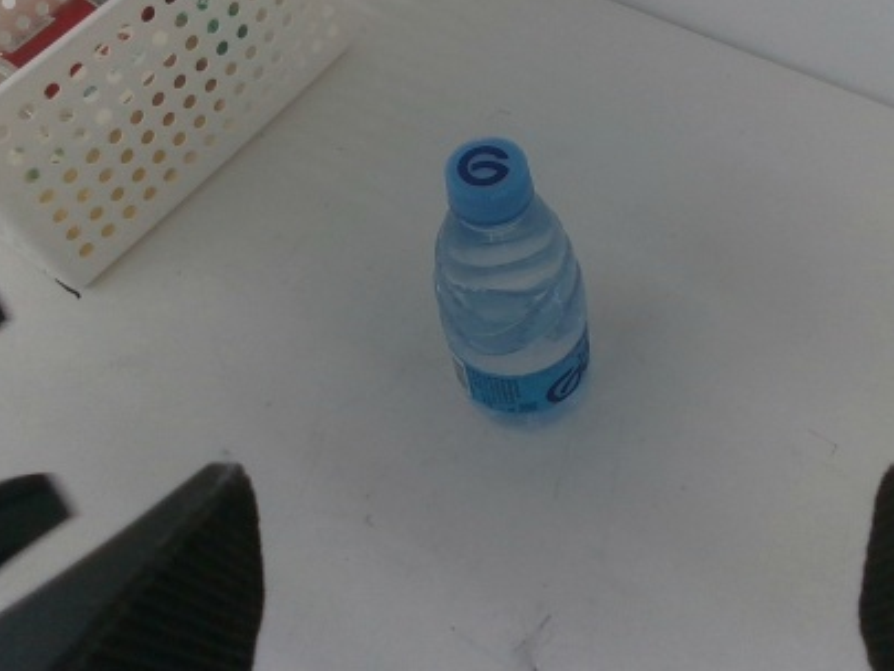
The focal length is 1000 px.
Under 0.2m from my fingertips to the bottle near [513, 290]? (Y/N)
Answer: N
